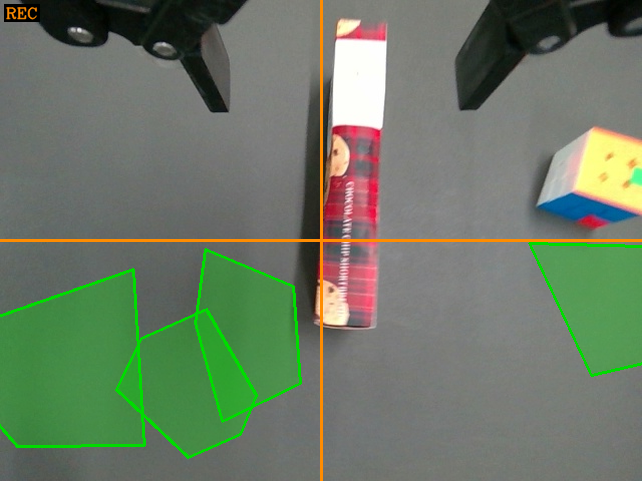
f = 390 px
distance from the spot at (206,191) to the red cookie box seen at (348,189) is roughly 163 millimetres
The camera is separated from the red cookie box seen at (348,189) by 289 millimetres.
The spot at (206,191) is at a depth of 383 millimetres.
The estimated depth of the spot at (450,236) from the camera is 364 millimetres.
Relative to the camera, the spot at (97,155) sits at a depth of 392 millimetres.
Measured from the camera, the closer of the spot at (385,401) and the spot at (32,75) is the spot at (385,401).
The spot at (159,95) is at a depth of 403 millimetres.
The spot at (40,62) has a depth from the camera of 412 millimetres.
